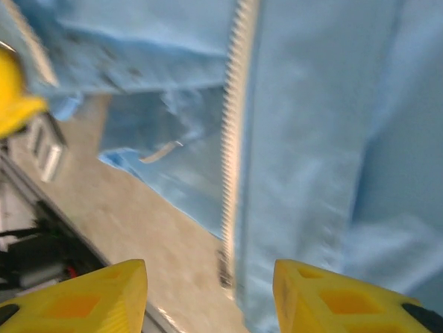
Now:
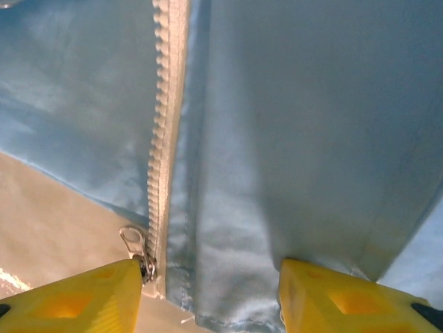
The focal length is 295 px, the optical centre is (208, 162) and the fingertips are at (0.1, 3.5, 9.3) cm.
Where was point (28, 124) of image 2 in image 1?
[184, 192]
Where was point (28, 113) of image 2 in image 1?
[185, 187]
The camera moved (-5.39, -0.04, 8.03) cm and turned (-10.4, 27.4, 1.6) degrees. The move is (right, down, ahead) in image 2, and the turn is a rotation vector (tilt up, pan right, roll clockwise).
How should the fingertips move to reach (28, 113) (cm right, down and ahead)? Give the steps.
In image 1: (185, 187)
Lens distortion: small
Corrected for the turn = (185, 187) rotated by (10.4, -27.4, -1.6) degrees = (24, 135)
Parallax in y = 135 − 113 = 22 px
Pixels from centre = 135 − 162 = -27 px
Depth = (focal length × move down − pixels from centre × move ahead) / parallax = (295 × (-0.04) − (-27) × 8.03) / 22 = (-11.8 − (-216.81)) / 22 = 205.01 / 22 = 9.3 cm
Right of the camera = (x − centre x) × depth / focal length = (28 − 208) × 9.3 / 295 = -5.7 cm
Down from the camera = (y − centre y) × depth / focal length = (113 − 162) × 9.3 / 295 = -1.5 cm
Offset = (right, down, depth) − fingertips = (-5.7, -1.5, 9.3) − (0.1, 3.5, 9.3) = (-5.8, -5.0, 0.0) cm
Is that point where the fingertips would close? no
